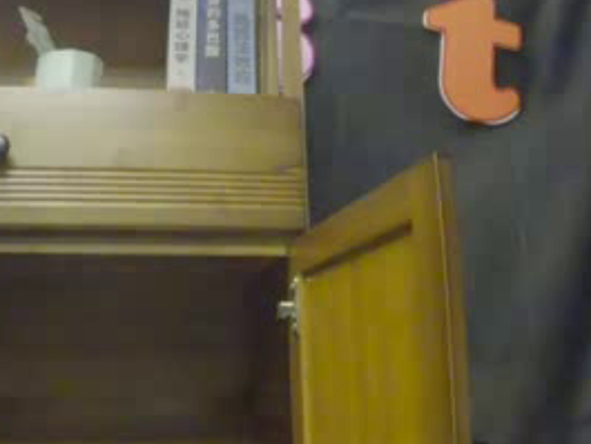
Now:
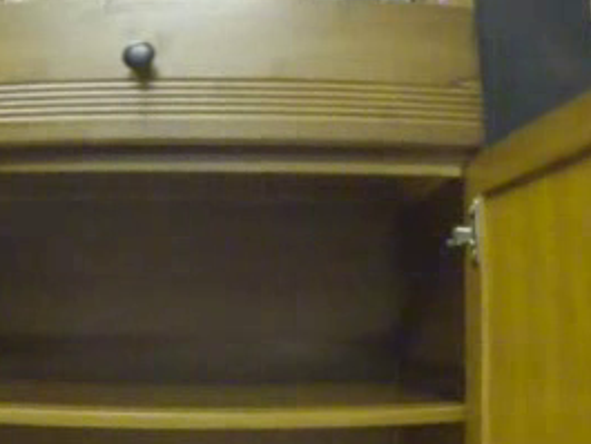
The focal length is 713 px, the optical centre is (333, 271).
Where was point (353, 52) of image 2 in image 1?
[189, 142]
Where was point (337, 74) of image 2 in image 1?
[174, 163]
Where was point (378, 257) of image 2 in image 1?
[229, 323]
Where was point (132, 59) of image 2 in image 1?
out of view
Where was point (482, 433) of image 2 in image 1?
out of view
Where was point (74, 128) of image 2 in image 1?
out of view
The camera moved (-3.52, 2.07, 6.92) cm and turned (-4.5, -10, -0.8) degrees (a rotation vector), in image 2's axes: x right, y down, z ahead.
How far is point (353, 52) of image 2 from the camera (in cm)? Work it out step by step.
In image 1: (189, 142)
Lens distortion: too large to triangulate
Depth: about 56.7 cm
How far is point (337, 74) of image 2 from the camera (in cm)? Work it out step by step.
In image 1: (174, 163)
Lens distortion: too large to triangulate
Depth: about 56.2 cm
